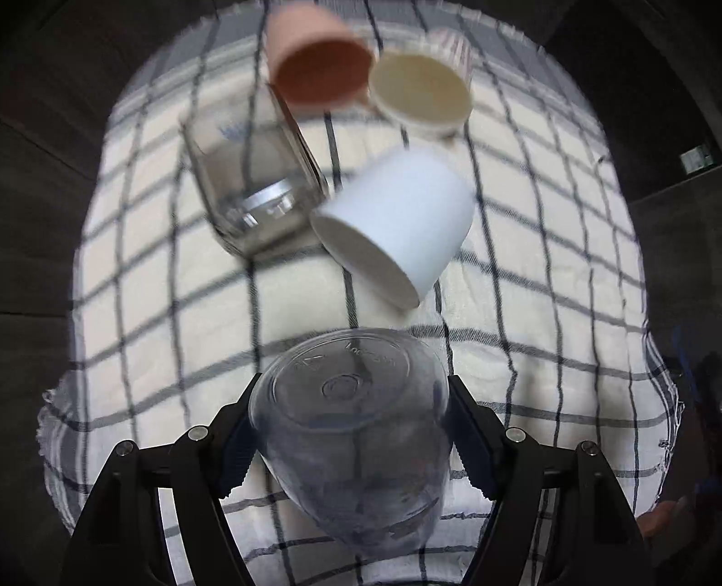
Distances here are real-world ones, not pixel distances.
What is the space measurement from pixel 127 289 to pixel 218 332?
0.088m

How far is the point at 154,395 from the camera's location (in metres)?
0.148

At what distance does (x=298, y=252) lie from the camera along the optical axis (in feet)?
0.555

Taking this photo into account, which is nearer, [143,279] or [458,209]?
[458,209]

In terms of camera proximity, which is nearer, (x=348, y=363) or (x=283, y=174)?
(x=348, y=363)

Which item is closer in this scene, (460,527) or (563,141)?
(460,527)

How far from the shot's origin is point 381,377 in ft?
0.273

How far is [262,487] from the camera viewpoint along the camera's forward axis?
0.148m

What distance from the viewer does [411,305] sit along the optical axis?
0.473ft

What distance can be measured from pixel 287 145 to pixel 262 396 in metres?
0.115

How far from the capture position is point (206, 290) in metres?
0.161

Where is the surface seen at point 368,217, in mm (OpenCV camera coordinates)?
(3, -30, 108)

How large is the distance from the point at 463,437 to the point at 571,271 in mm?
192

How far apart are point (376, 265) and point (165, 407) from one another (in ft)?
0.560

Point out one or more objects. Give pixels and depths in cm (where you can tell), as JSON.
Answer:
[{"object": "clear glass", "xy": [255, 185]}, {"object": "striped paper cup", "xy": [424, 89], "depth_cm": 15.2}, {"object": "white cup", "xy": [401, 221], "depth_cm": 11.0}, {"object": "checked cloth", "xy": [214, 326], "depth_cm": 15.9}, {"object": "pink cup", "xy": [321, 71], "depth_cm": 15.8}, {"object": "clear plastic cup", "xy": [355, 435]}]

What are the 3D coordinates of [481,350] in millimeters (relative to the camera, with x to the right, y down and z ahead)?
(81, 38, 173)

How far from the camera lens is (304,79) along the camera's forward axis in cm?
15.6

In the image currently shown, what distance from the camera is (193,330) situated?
15.7cm
